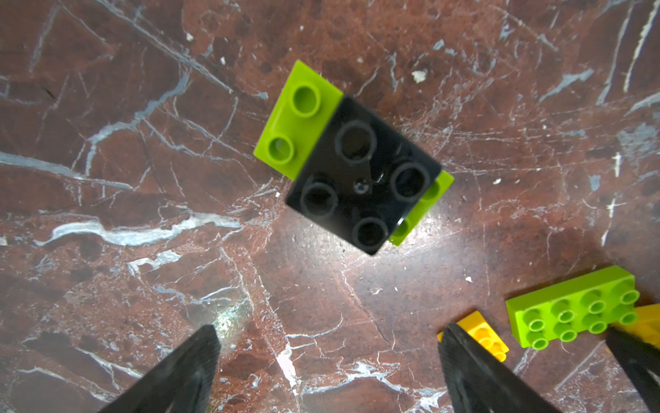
- Which side of the long lime-green studded plastic brick @ <590, 302>, left or right from the camera's view, is farther from the yellow brick @ <473, 323> for a hand to reach in?
a. left b. right
- b
- To bring the long lime-green studded plastic brick @ <590, 302> into the middle of the view after focusing on the yellow brick @ <473, 323>, should I tell the operator to pan right or left?
a. right b. left
- a
